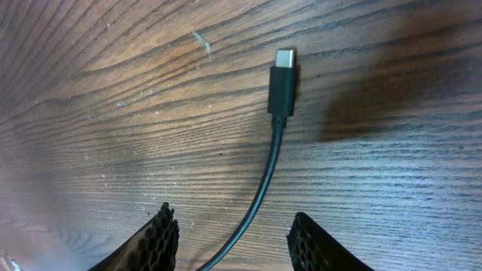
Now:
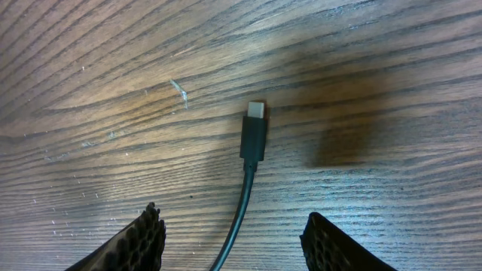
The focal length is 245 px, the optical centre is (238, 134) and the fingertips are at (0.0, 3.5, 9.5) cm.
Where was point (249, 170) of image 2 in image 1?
[278, 126]
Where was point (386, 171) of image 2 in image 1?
[442, 126]
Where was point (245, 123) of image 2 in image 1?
[273, 76]
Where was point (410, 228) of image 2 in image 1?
[467, 193]
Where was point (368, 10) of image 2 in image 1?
out of view
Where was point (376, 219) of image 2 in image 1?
[424, 181]
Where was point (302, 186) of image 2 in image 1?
[337, 143]
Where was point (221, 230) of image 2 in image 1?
[251, 188]
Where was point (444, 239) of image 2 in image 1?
out of view
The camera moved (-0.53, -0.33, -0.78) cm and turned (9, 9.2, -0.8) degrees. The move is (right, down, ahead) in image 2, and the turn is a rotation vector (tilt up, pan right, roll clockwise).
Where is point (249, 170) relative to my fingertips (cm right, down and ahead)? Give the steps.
In image 1: (278, 126)
Lens distortion: small
Without the rotation = (278, 126) rotated by (-9, -9.2, 0.8) degrees = (238, 165)
Disparity in x = 238 - 249 = -11 px
Pixels from centre = 238 - 238 = 0 px
Depth = (focal length * move right - pixels from centre * move ahead) / disparity = (245 * (-0.53) - 0 * (-0.78)) / (-11) = (-129.85 - 0) / (-11) = -129.85 / (-11) = 11.8 cm
Right of the camera = (x - centre x) * depth / focal length = (249 - 238) * 11.8 / 245 = 0.5 cm
Down from the camera = (y - centre y) * depth / focal length = (170 - 134) * 11.8 / 245 = 1.7 cm
From the fingertips = (right, down, depth) - fingertips = (0.5, 1.7, 11.8) - (0.0, 3.5, 9.5) = (0.5, -1.8, 2.3) cm
Would closing now pinch that exact spot? no
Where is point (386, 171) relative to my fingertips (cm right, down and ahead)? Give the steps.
In image 1: (442, 126)
Lens distortion: small
Without the rotation = (442, 126) rotated by (-9, -9.2, 0.8) degrees = (384, 166)
Disparity in y = 166 - 171 = -5 px, too small to triangulate
Estimated depth: about 10.6 cm
Right of the camera = (x - centre x) * depth / focal length = (386 - 238) * 10.6 / 245 = 6.4 cm
Down from the camera = (y - centre y) * depth / focal length = (171 - 134) * 10.6 / 245 = 1.6 cm
From the fingertips = (right, down, depth) - fingertips = (6.4, 1.6, 10.6) - (0.0, 3.5, 9.5) = (6.4, -1.9, 1.1) cm
Would closing now pinch that exact spot? no
